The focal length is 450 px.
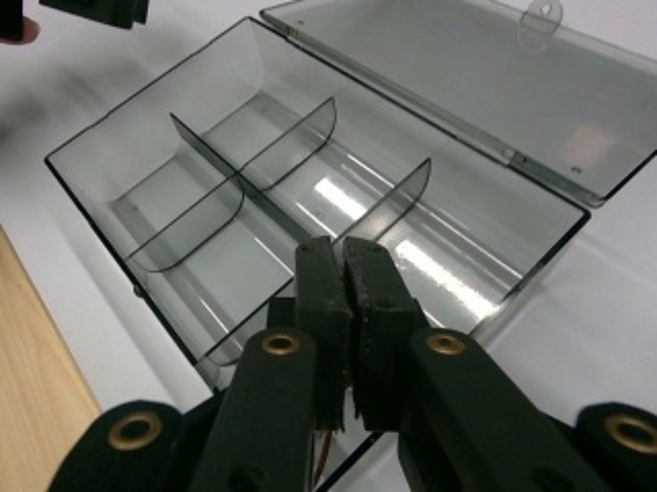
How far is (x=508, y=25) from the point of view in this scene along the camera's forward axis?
256 mm

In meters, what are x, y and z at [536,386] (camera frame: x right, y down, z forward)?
(0.074, 0.050, 0.163)

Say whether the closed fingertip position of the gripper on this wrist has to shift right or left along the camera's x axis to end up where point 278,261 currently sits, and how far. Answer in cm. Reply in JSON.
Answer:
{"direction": "left", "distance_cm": 2.4}

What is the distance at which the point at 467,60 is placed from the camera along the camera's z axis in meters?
0.247

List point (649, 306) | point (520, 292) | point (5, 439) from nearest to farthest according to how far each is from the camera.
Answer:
point (520, 292)
point (649, 306)
point (5, 439)

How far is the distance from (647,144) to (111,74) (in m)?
0.308

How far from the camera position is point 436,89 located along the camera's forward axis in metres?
0.240

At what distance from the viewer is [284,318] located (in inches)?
3.42

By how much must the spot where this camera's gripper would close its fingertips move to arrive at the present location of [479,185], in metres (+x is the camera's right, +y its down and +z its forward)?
(0.059, -0.031, 0.071)

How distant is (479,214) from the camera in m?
0.200

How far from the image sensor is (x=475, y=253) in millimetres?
191

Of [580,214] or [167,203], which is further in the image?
[167,203]

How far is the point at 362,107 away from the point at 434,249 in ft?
0.230

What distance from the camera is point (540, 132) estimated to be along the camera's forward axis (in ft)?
0.713

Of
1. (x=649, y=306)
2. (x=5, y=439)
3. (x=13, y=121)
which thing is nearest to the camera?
(x=649, y=306)

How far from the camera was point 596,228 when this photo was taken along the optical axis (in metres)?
0.190

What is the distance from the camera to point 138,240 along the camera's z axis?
216 mm

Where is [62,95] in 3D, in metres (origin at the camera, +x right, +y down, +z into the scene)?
(-0.180, -0.102, 0.288)

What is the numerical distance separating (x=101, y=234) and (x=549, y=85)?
22.1cm

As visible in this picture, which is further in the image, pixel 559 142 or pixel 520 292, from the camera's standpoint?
pixel 559 142

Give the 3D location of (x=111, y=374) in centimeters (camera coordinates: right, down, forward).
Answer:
(-9.3, 5.5, 18.6)

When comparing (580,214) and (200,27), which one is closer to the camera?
(580,214)

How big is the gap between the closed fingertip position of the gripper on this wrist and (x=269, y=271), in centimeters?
9.0

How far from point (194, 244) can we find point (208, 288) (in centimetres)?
2.3

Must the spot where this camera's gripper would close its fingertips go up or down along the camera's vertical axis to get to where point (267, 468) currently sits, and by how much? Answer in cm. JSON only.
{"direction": "down", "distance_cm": 1.8}

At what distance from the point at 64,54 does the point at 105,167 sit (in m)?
0.163

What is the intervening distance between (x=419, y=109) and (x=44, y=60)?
0.294 metres
